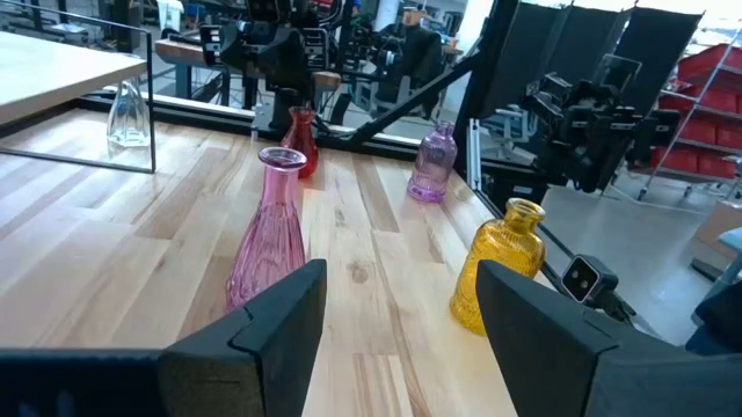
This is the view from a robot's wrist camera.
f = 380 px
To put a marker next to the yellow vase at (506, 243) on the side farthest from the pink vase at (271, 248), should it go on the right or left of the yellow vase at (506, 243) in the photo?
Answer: right
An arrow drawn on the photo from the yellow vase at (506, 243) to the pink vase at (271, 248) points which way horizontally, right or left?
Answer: left
